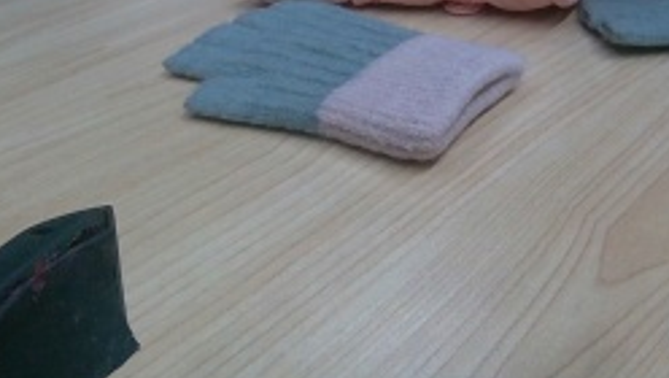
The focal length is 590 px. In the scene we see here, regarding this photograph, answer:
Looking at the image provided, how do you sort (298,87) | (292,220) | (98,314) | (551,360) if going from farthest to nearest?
(298,87) > (292,220) > (551,360) > (98,314)

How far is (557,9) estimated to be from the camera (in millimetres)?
321

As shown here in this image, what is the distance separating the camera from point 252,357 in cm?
15.4

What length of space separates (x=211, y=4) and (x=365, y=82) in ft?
0.557

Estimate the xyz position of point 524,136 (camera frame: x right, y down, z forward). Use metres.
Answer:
(0.073, -0.020, 0.226)

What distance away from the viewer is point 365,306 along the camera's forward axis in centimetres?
16.5

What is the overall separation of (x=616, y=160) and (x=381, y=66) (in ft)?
0.332

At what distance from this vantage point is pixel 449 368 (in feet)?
0.479

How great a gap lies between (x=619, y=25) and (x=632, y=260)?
149mm

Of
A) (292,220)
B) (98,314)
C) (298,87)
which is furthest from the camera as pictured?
(298,87)

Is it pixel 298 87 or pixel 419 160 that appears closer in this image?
pixel 419 160

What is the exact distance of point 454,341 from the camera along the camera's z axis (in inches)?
5.99

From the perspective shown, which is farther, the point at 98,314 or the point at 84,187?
the point at 84,187

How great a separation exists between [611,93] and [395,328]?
156 millimetres

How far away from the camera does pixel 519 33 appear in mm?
301

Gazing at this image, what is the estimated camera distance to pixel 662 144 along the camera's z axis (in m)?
0.215

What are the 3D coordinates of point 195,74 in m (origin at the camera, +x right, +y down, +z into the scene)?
(-0.067, -0.055, 0.285)

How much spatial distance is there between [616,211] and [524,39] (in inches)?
5.31

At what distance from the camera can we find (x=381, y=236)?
188mm

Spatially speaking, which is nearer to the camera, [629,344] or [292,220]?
[629,344]

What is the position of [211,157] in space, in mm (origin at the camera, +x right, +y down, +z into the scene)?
(-48, -12, 232)

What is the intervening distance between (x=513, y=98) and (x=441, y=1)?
10.1 cm

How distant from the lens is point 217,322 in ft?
0.541
